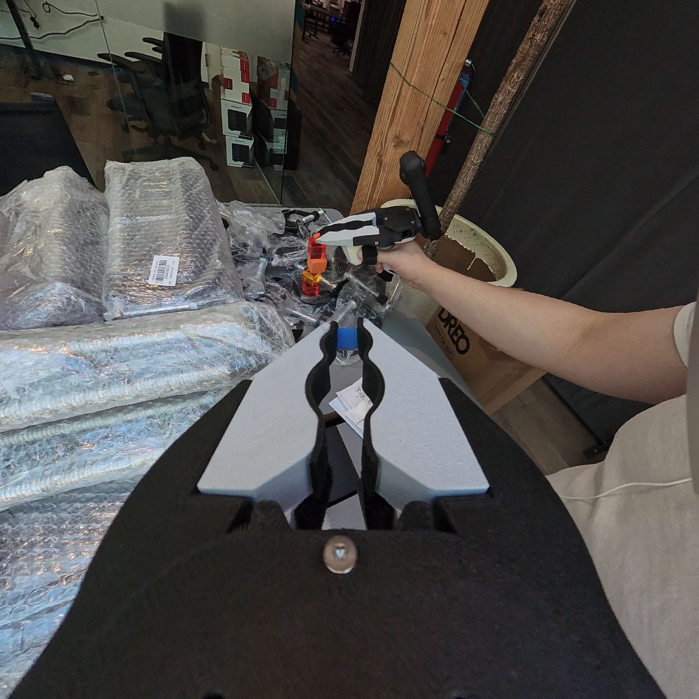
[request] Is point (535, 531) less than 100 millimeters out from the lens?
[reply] yep
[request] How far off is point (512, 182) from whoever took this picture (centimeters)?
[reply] Around 187.4 centimeters.
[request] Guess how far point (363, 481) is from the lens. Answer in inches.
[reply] Estimated at 15.4 inches.
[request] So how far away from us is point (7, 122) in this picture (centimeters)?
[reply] 60.9 centimeters from the camera.
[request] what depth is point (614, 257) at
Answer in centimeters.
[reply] About 151.8 centimeters.
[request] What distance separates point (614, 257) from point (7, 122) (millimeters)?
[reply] About 2271 millimeters apart.
